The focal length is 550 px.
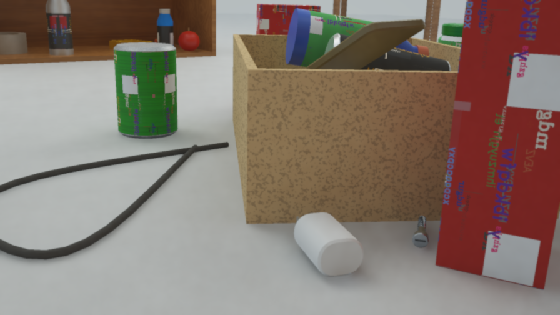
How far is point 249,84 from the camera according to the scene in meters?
0.40

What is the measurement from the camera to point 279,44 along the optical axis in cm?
76.4

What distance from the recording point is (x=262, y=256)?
37.8 centimetres

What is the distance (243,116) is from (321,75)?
9.3cm

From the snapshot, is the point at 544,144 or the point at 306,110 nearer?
the point at 544,144

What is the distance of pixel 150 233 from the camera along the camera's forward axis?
0.41m

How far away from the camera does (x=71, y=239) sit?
0.40m

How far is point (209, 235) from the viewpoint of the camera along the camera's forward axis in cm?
40.9

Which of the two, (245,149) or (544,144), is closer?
(544,144)

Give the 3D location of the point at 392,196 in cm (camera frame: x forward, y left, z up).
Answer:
(43.8, -8.9, -3.1)

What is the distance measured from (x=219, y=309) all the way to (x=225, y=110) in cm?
56.8

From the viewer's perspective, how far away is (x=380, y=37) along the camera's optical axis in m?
0.46

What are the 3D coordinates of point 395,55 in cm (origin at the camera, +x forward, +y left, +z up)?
(58.5, -12.2, 10.8)

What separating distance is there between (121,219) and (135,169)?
14.4cm

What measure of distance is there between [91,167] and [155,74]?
0.15m

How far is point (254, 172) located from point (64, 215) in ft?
0.51

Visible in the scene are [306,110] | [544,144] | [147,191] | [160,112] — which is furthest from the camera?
[160,112]

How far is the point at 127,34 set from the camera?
1.73 meters

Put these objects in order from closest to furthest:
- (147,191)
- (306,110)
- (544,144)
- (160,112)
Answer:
(544,144) → (306,110) → (147,191) → (160,112)

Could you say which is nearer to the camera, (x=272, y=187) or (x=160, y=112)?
(x=272, y=187)

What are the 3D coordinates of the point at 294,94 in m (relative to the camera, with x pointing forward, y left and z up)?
(0.407, -0.011, 0.047)

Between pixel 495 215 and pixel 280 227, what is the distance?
15.8 cm

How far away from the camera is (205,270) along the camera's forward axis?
35.6 centimetres
